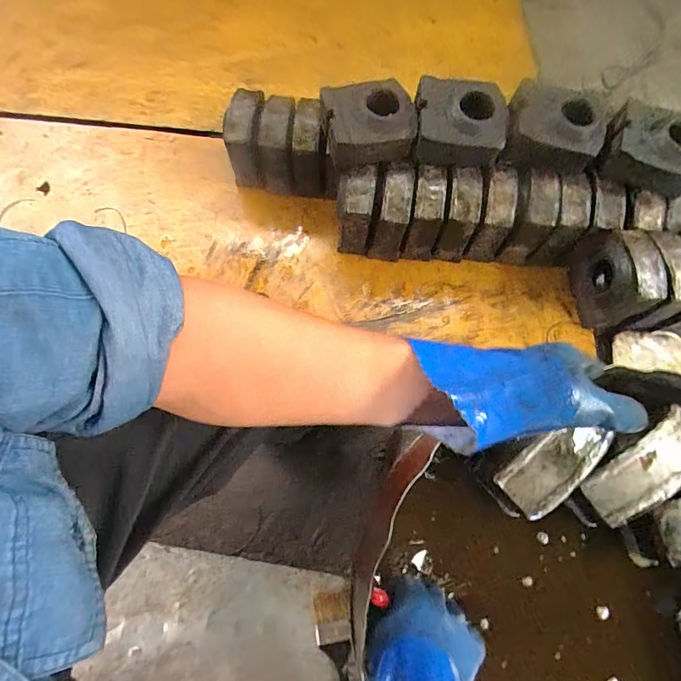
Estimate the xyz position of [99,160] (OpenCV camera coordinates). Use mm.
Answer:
(-662, -495, 1142)

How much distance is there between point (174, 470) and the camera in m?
0.36

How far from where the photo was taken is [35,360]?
0.676 feet

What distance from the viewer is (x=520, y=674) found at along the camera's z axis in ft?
1.46

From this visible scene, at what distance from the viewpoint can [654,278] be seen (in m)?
0.82

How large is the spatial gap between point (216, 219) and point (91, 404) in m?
0.93

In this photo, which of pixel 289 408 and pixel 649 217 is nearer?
pixel 289 408

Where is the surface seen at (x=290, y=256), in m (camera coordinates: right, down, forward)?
(-0.125, -0.211, 1.039)

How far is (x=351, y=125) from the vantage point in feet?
2.79

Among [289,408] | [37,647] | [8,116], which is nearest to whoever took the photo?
[37,647]

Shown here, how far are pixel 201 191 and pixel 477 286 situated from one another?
2.478ft

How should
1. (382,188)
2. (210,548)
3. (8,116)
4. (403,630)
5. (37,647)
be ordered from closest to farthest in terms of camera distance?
(37,647) < (403,630) < (210,548) < (382,188) < (8,116)

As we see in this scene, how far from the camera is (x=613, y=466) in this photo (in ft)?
1.49

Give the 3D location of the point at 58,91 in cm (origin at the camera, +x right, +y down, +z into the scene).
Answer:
(-89.7, -79.2, 132.4)

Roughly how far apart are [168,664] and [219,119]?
1.26m

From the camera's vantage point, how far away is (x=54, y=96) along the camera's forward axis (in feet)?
4.39

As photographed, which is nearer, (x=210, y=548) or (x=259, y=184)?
(x=210, y=548)

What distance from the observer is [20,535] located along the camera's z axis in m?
0.22

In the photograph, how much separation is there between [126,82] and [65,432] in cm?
135.0

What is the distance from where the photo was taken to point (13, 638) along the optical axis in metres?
0.20

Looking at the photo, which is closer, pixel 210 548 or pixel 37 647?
pixel 37 647

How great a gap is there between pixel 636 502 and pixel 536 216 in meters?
0.63

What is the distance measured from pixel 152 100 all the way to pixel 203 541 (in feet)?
3.95
